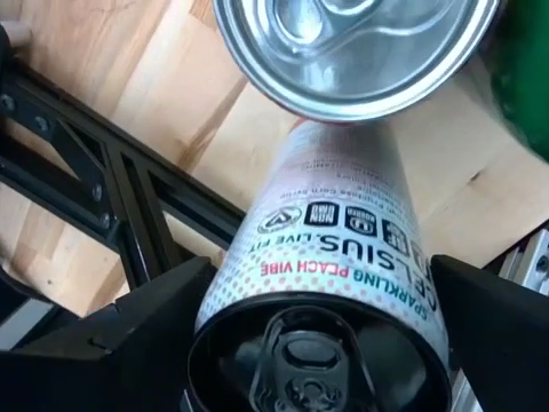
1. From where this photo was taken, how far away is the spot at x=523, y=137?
About 3.4 inches
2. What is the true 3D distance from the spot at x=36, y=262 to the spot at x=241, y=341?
About 11.5 inches
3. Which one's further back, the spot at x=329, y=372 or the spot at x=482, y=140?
The spot at x=482, y=140
